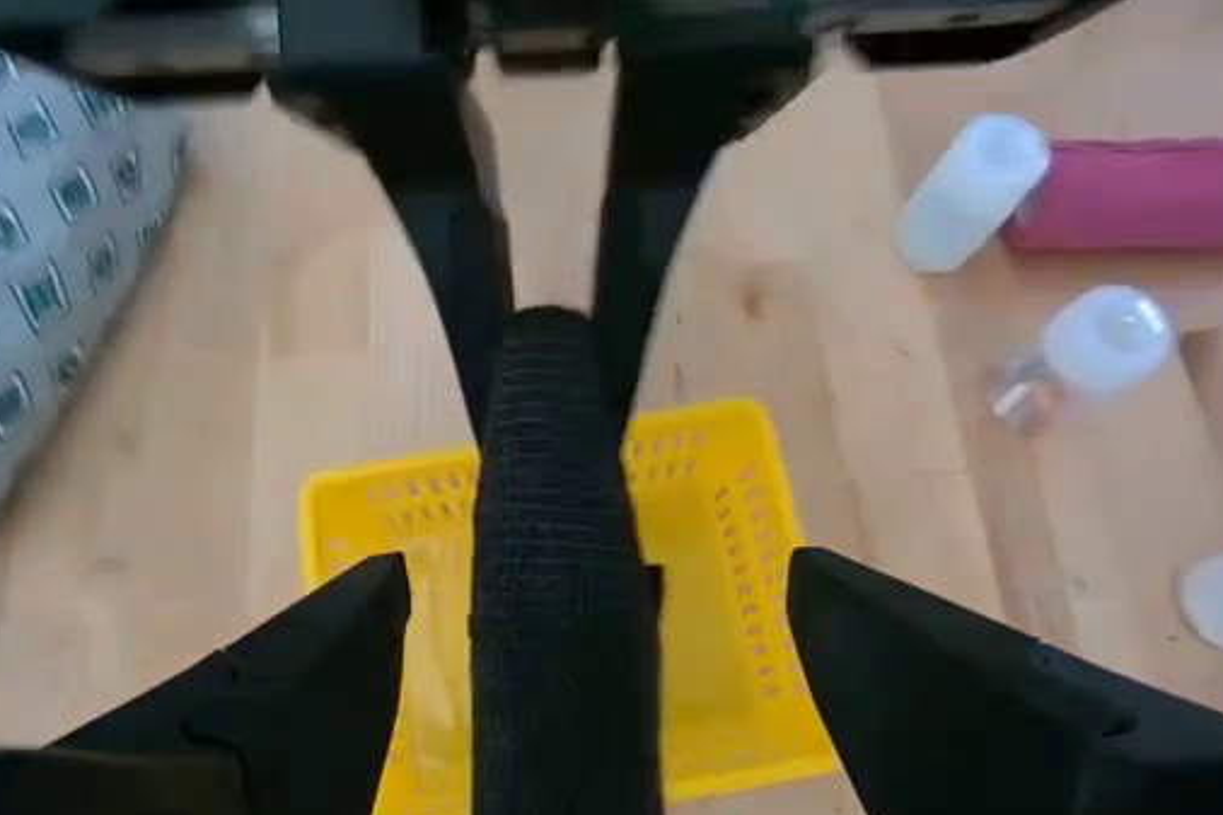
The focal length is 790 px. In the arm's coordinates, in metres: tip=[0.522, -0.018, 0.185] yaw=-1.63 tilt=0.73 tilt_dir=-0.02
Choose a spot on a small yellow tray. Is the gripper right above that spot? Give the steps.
Small yellow tray: at (680, 446)
Where the gripper would land: (600, 574)
Offset right in the picture ≈ 0.035 m
Offset up in the picture ≈ 0.071 m
Picture right, in the arm's axes = (cos(yaw), sin(yaw)) = (cos(-1.63), sin(-1.63)) = (-0.059, -0.998)
Picture up, in the arm's axes = (-sin(yaw), cos(yaw)) = (0.998, -0.059)
Move = offset right · picture right + offset up · picture up = 0.035 · (-0.059, -0.998) + 0.071 · (0.998, -0.059) = (0.069, -0.039) m
Goal = tip + move = (0.522, -0.018) + (0.069, -0.039) = (0.591, -0.057) m
Distance to move = √(0.069² + (-0.039)²) = 0.079 m
Lined up (within 0.02 m)? 0.079 ≥ 0.02, so no
